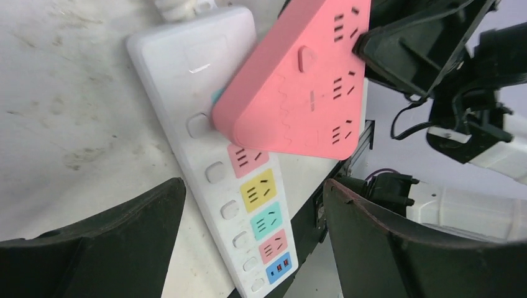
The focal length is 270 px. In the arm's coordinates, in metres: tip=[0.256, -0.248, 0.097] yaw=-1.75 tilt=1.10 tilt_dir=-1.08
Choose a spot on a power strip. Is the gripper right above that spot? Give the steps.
Power strip: pixel (189, 54)
Spot straight below the gripper: (154, 155)
Error right in the image ≈ 0.008 m
Error up in the image ≈ 0.069 m
Image right, in the arm's axes = (cos(yaw), sin(yaw)) = (cos(-1.75), sin(-1.75)) = (-0.178, -0.984)
Image up, in the arm's axes = (-sin(yaw), cos(yaw)) = (0.984, -0.178)
Move = error right × image right + error up × image up = 0.008 × (-0.178, -0.984) + 0.069 × (0.984, -0.178) = (0.066, -0.020) m
Goal = tip + move = (0.256, -0.248) + (0.066, -0.020) = (0.322, -0.268) m
Length of the move = √(0.066² + (-0.020)²) = 0.069 m
Lined up (within 0.02 m)? 0.069 ≥ 0.02, so no
